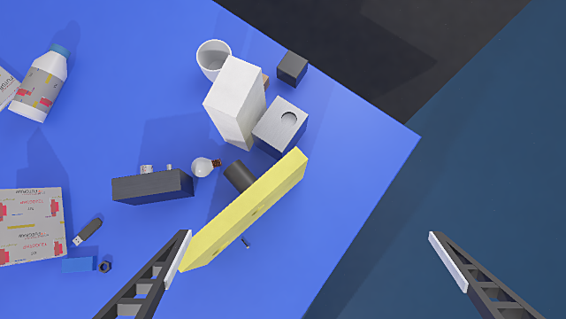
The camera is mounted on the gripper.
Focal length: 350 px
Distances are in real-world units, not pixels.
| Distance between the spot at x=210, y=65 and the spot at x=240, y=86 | 21 cm |
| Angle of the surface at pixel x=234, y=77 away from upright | 90 deg |
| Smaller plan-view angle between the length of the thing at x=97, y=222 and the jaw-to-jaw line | 47 deg |
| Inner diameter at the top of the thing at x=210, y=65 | 5 cm |
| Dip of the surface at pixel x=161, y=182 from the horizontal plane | 0 deg |
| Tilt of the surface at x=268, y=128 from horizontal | 0 deg |
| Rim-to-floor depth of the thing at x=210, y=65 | 5 cm |
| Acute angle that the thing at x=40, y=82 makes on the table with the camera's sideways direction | 71 deg |
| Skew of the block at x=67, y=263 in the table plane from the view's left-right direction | 4 deg |
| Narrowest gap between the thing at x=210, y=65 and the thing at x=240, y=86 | 4 cm |
